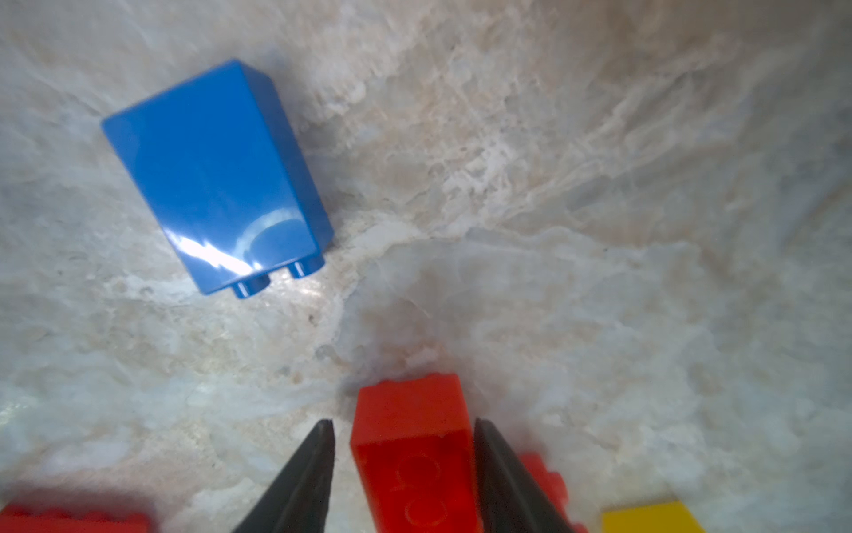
<question>In a left-right mirrored copy of the photo, which side of the blue brick at pixel (216, 176) is the red brick at pixel (415, 461) on, left or right?</question>
<answer>Left</answer>
<question>For a person standing where the camera is and facing the same way, which hand, left or right, is nearer to the blue brick at pixel (216, 176)?</question>
<answer>Left</answer>
